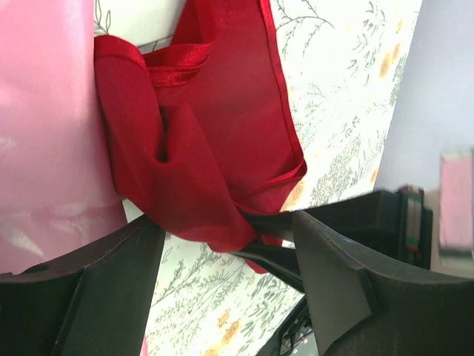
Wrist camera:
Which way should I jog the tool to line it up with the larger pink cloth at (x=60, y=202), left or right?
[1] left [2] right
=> [1] left
